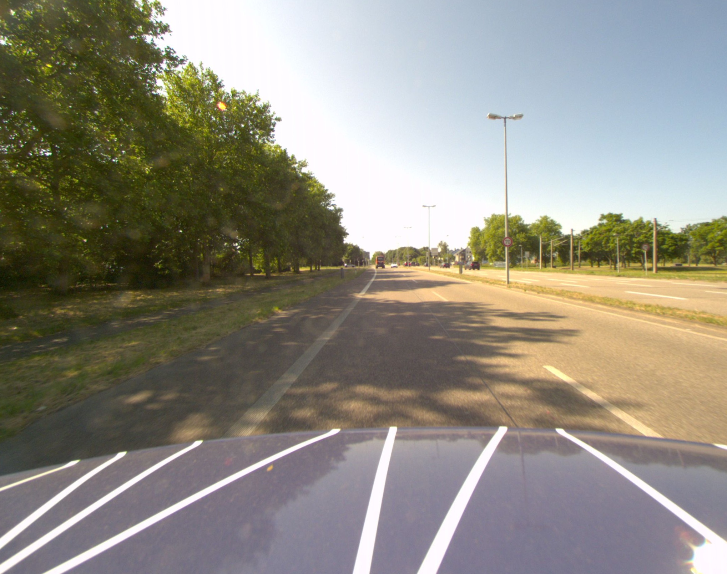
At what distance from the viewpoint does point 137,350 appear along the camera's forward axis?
739 centimetres

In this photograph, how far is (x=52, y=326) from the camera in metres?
11.7

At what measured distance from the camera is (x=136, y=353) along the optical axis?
7237 millimetres

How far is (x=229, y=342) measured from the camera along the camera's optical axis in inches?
300

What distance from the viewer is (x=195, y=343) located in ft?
24.3

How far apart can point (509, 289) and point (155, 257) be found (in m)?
26.5

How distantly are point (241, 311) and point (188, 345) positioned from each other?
19.5 feet

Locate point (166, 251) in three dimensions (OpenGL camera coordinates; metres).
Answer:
(-15.48, 2.93, -27.53)

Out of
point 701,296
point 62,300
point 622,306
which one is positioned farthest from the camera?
point 62,300

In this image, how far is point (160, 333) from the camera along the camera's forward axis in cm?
975

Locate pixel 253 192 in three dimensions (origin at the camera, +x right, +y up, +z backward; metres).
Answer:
(-8.14, 7.20, -25.11)

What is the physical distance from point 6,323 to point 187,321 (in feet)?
21.3

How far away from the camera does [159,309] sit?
49.8 ft

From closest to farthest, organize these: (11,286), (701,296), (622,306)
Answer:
(622,306), (701,296), (11,286)

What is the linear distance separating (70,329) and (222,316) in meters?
4.43

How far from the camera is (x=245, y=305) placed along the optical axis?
15266mm

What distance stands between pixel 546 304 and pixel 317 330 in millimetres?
8078

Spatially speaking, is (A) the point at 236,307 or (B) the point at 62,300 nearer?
(A) the point at 236,307

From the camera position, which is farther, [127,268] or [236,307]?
[127,268]

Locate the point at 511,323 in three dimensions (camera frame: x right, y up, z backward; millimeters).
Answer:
(3875, -930, -8135)

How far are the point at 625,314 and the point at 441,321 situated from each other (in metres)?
4.96

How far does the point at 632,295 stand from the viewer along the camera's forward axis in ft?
47.2

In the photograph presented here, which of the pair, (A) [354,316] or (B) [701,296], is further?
(B) [701,296]
